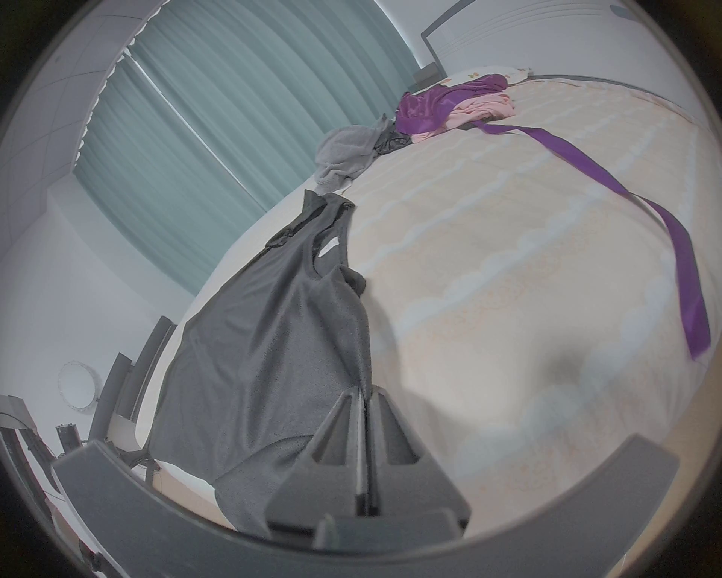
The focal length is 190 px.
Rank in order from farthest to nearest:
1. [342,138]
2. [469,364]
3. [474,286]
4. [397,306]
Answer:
[342,138], [397,306], [474,286], [469,364]

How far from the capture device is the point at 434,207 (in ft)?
0.57

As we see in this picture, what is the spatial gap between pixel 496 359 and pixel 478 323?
0.069 ft

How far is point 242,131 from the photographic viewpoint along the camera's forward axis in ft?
3.58

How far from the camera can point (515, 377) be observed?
0.07m

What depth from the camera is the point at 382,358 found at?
10.9 centimetres

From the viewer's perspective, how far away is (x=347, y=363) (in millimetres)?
113

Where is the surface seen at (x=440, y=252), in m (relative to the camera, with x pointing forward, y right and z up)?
(0.135, 0.059, 0.027)

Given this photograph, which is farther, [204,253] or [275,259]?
[204,253]

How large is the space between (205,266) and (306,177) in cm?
156.0

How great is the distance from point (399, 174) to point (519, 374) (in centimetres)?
31.0

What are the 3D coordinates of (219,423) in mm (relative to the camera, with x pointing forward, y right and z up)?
(151, -148, -140)

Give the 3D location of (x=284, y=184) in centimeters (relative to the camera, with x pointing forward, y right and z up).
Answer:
(144.0, -64.1, 87.1)

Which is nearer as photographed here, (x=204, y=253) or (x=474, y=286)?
(x=474, y=286)

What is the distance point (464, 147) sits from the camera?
0.745ft

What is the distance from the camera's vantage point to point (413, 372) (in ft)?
0.31

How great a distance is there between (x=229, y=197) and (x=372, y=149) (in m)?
1.62

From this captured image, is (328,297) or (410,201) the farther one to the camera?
(410,201)

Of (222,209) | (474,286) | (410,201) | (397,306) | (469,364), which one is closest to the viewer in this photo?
(469,364)

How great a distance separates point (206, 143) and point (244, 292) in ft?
5.75

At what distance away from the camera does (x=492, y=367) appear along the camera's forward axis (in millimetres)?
73

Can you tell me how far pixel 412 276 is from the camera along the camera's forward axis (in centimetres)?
13.7

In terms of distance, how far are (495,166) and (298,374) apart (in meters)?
0.27
